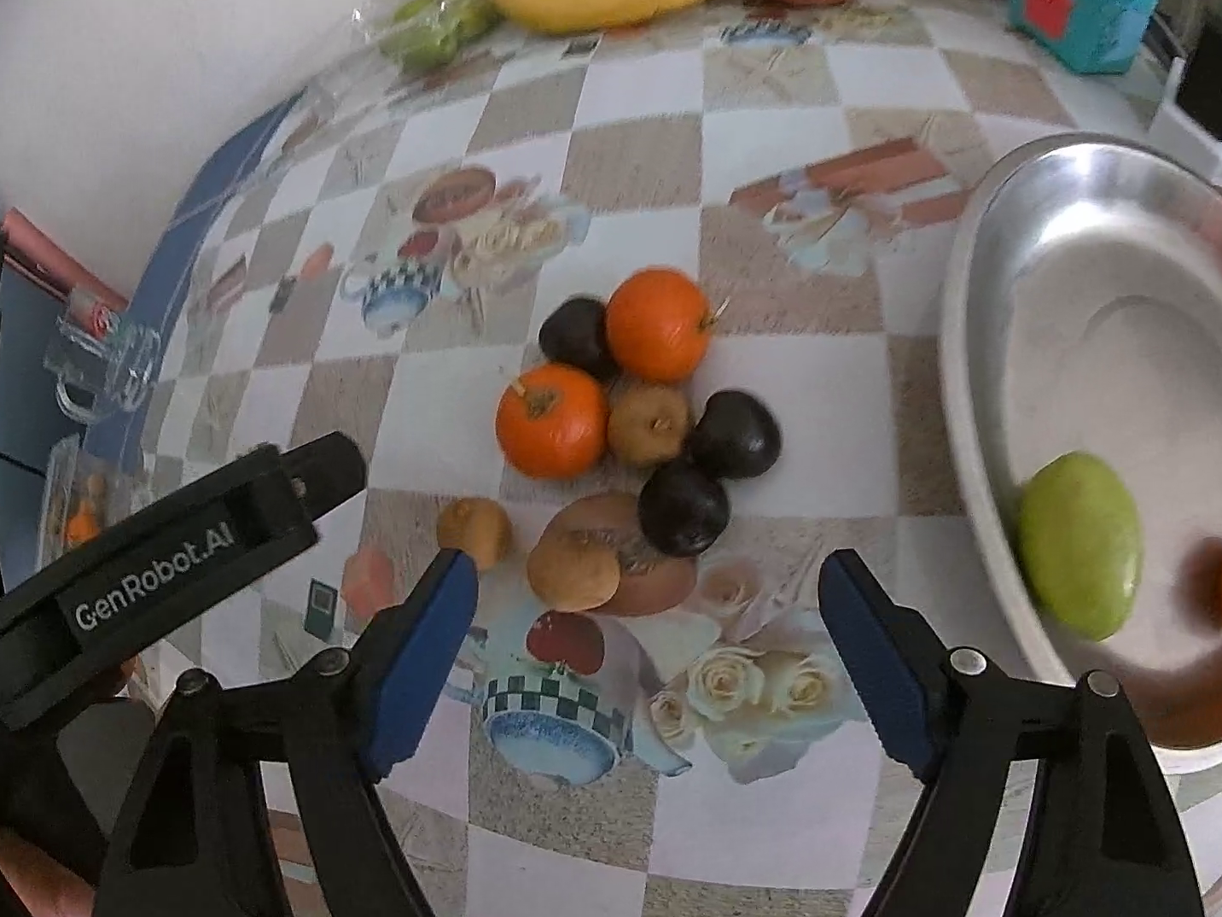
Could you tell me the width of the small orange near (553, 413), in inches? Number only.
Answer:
1.3
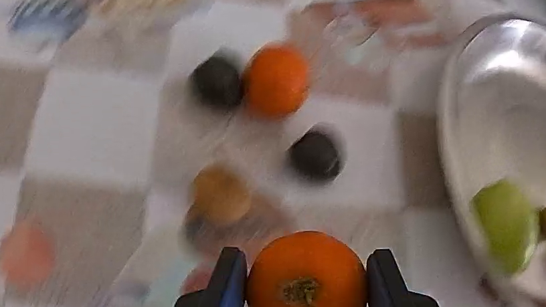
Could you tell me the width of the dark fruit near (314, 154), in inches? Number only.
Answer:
1.0
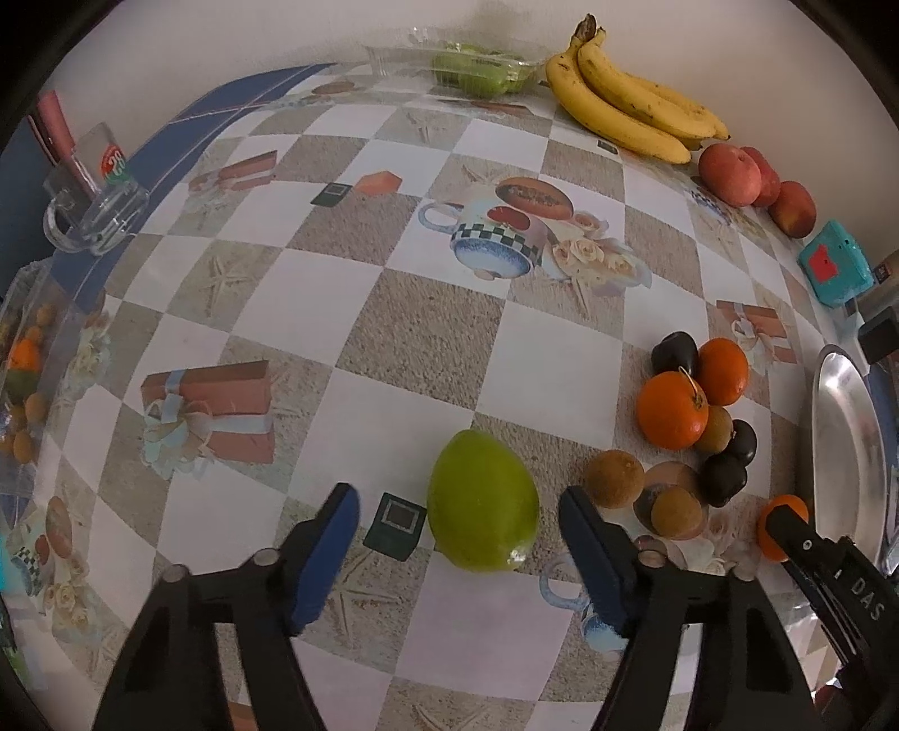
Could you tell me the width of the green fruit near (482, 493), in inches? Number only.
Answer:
1.5
